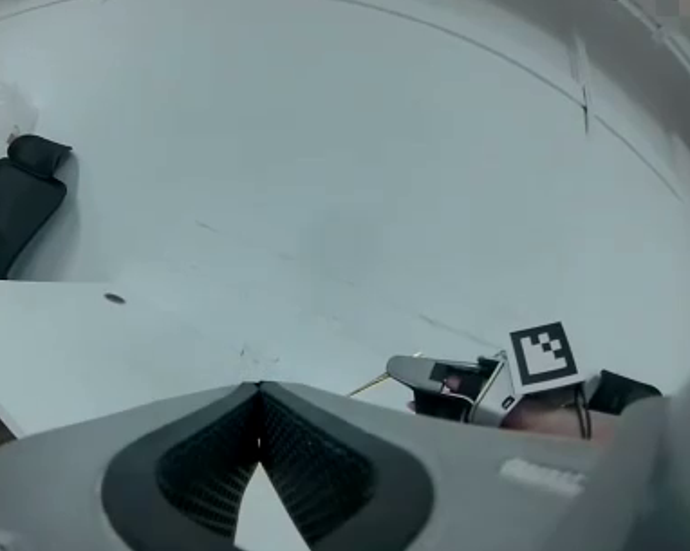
Give an estimate of the distance between the spot at pixel (463,192) and the spot at pixel (288,205). Report lengths in inches. Roughly is fine.
It's about 22 inches.

Give an estimate of the distance between the spot at pixel (494,239) and the spot at pixel (56,418). Report lengths in inches. Roughly is fine.
It's about 43 inches.

Give an estimate of the distance between the spot at pixel (338,335) and the spot at pixel (163,28). Report lengths in inches. Roughly is fine.
It's about 58 inches.

how far away is the spot at pixel (288,205) from the camera in this shot
Report lengths in inches. Roughly is fine.
I'd estimate 31 inches.

From the camera's point of view, which is nearer: the spot at pixel (56,418) or the spot at pixel (163,28)?
Going with the spot at pixel (56,418).

Work out how far the spot at pixel (463,192) is from the camera's viewpoint. Report lengths in inches. Roughly is fine.
The spot at pixel (463,192) sits about 34 inches away.

Camera distance of the spot at pixel (338,335) in inches? Roughly is fine.
About 32 inches.

How much distance separates the camera from the spot at pixel (494,239) in inches? Roughly is fine.
It's about 35 inches away.

